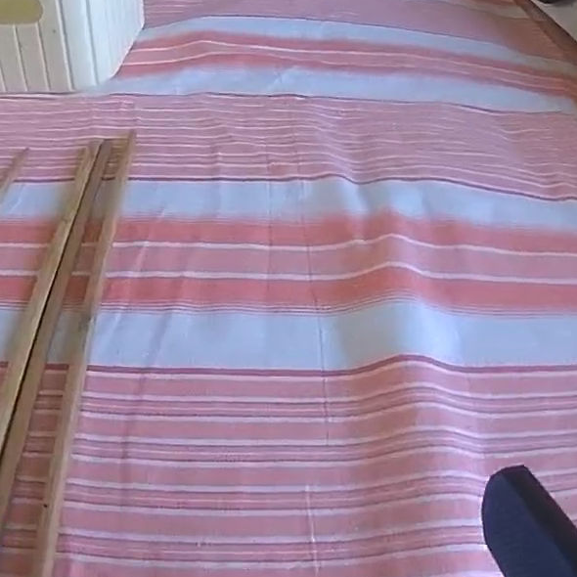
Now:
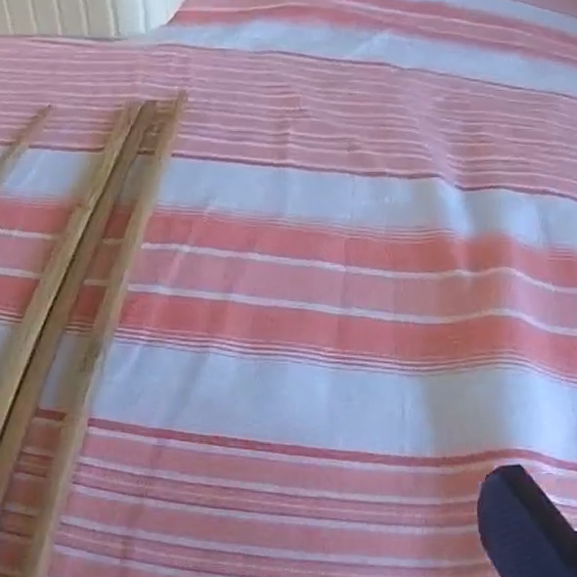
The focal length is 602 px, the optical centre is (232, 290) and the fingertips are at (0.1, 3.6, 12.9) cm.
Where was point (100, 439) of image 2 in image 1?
[97, 379]
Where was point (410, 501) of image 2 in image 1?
[333, 399]
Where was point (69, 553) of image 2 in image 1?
[83, 458]
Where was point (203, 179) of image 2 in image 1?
[156, 194]
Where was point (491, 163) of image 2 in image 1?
[382, 162]
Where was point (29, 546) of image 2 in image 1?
[52, 458]
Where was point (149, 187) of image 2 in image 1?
[114, 203]
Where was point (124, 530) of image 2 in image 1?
[122, 438]
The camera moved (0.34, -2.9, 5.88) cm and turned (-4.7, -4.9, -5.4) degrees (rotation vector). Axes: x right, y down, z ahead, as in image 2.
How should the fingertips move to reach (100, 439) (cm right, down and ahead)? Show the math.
Same point in image 1: (97, 379)
Lens distortion: small
Corrected for the turn = (97, 379) rotated by (4.7, 4.9, 5.4) degrees = (146, 318)
Parallax in y = 318 - 439 = -121 px
Pixels from centre = 318 - 290 = 28 px
Depth = (focal length * move down - pixels from centre * move ahead) / parallax = (602 * (-2.9) - 28 * 5.88) / (-121) = (-1745.8 - 164.64) / (-121) = -1910.44 / (-121) = 15.8 cm
Right of the camera ≈ -3.6 cm
Down from the camera ≈ 4.1 cm
Offset = (right, down, depth) - fingertips = (-3.6, 4.1, 15.8) - (0.1, 3.6, 12.9) = (-3.7, 0.5, 2.9) cm
Would the fingertips close on that exact spot? no
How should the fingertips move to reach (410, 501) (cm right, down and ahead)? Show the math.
Same point in image 1: (333, 399)
Lens distortion: too large to triangulate
Estimated depth ≈ 14.3 cm
Right of the camera ≈ 4.6 cm
Down from the camera ≈ 5.4 cm
Offset = (right, down, depth) - fingertips = (4.6, 5.4, 14.3) - (0.1, 3.6, 12.9) = (4.5, 1.8, 1.4) cm
Would the fingertips close on that exact spot? no
